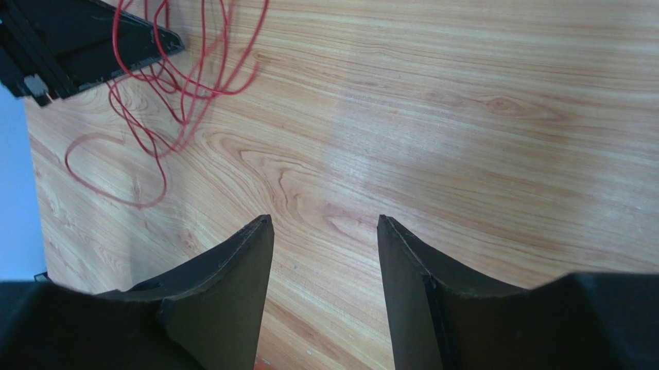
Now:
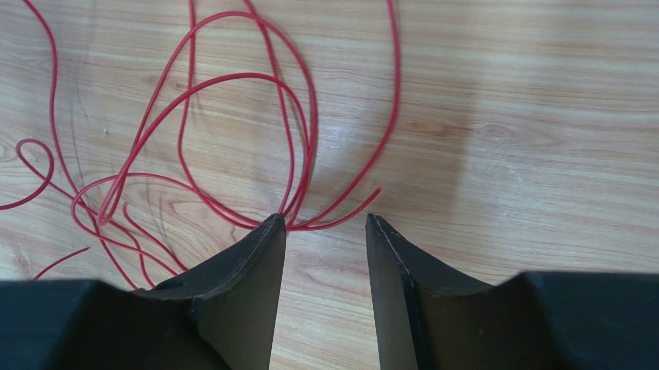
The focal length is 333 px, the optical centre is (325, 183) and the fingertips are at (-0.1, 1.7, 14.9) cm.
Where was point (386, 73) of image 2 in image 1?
[414, 49]
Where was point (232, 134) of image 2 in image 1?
[291, 96]
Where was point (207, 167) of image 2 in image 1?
[268, 122]
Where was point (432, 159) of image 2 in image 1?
[446, 127]
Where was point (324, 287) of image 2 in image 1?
[343, 237]
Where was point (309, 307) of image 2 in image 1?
[329, 253]
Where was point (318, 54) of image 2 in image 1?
[362, 32]
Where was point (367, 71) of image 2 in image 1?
[399, 47]
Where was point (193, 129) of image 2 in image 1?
[264, 90]
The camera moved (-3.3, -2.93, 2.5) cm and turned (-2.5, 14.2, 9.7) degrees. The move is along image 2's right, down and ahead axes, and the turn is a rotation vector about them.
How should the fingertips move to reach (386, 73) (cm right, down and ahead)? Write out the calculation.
Same point in image 1: (414, 49)
Lens distortion: small
Corrected for the turn = (414, 49) rotated by (2.5, -14.2, -9.7) degrees = (306, 29)
Parallax in x = 306 - 386 = -80 px
Pixels from centre = 306 - 325 = -19 px
Depth = (focal length × move right - pixels from centre × move ahead) / parallax = (333 × (-3.3) - (-19) × 2.5) / (-80) = (-1098.9 - (-47.5)) / (-80) = -1051.4 / (-80) = 13.1 cm
Right of the camera = (x - centre x) × depth / focal length = (386 - 325) × 13.1 / 333 = 2.4 cm
Down from the camera = (y - centre y) × depth / focal length = (73 - 183) × 13.1 / 333 = -4.3 cm
Offset = (right, down, depth) - fingertips = (2.4, -4.3, 13.1) - (-0.1, 1.7, 14.9) = (2.5, -6.0, -1.8) cm
Is that point where the fingertips would close? no
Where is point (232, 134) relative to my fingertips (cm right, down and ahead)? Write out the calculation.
Same point in image 1: (291, 96)
Lens distortion: small
Corrected for the turn = (291, 96) rotated by (2.5, -14.2, -9.7) degrees = (186, 89)
Parallax in x = 186 - 232 = -46 px
Pixels from centre = 186 - 325 = -139 px
Depth = (focal length × move right - pixels from centre × move ahead) / parallax = (333 × (-3.3) - (-139) × 2.5) / (-46) = (-1098.9 - (-347.5)) / (-46) = -751.4 / (-46) = 16.3 cm
Right of the camera = (x - centre x) × depth / focal length = (232 - 325) × 16.3 / 333 = -4.6 cm
Down from the camera = (y - centre y) × depth / focal length = (134 - 183) × 16.3 / 333 = -2.4 cm
Offset = (right, down, depth) - fingertips = (-4.6, -2.4, 16.3) - (-0.1, 1.7, 14.9) = (-4.5, -4.1, 1.4) cm
Is that point where the fingertips would close? no
